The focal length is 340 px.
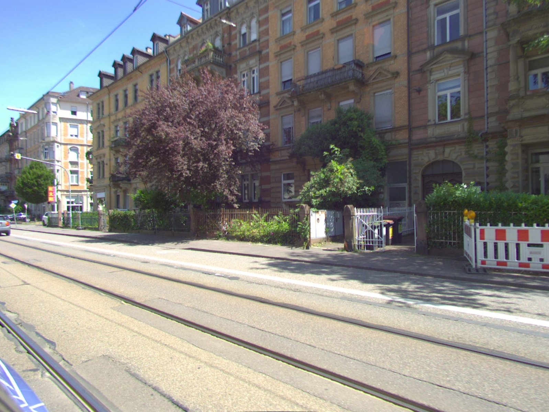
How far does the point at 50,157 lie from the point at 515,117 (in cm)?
6313

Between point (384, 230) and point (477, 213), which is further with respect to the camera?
point (384, 230)

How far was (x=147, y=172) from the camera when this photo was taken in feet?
57.2

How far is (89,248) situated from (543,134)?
18.4 metres

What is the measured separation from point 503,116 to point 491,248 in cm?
754

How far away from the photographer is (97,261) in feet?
35.3

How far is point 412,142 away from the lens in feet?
53.5

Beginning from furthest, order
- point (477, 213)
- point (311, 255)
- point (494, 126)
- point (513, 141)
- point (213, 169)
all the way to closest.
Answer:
point (213, 169) → point (494, 126) → point (513, 141) → point (311, 255) → point (477, 213)

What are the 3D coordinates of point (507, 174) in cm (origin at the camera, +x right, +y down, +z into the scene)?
(938, -124, 1362)

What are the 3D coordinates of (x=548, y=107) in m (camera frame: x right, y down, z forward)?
(9.25, -3.23, 11.38)

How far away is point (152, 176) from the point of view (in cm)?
1787

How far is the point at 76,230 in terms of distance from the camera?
28901 millimetres

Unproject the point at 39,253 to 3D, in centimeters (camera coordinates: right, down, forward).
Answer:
(-919, 179, 1358)

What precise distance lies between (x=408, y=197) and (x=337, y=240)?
4.59 meters

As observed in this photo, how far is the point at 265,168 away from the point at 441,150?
36.9 ft

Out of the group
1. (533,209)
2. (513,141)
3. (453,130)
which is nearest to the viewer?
(533,209)

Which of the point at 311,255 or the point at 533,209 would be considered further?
the point at 311,255

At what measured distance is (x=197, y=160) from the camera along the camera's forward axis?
18.5 meters

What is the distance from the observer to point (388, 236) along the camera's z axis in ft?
42.0

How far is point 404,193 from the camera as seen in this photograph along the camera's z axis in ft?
55.5

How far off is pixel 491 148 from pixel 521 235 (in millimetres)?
8260

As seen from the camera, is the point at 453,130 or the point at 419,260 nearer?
the point at 419,260

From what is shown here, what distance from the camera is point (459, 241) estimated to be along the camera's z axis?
31.8 feet
